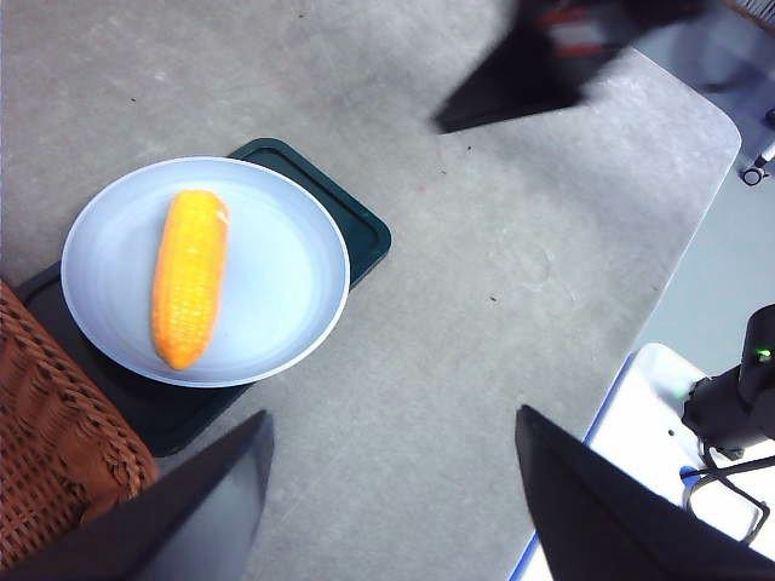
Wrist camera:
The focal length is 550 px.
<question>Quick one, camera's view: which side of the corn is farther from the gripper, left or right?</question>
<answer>left</answer>
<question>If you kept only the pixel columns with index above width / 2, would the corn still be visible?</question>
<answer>no</answer>
